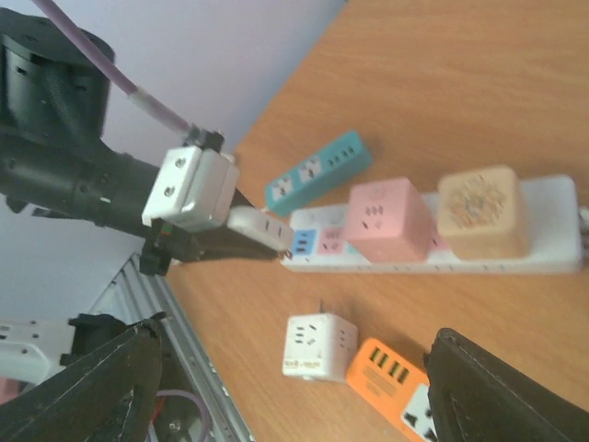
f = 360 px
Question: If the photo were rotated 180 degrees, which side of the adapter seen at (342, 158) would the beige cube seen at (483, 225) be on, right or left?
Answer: left

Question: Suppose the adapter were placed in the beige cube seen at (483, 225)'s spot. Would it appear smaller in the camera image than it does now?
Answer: no

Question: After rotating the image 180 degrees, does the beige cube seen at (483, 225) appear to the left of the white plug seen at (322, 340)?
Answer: yes

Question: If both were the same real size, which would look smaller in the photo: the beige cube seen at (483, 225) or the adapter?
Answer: the adapter

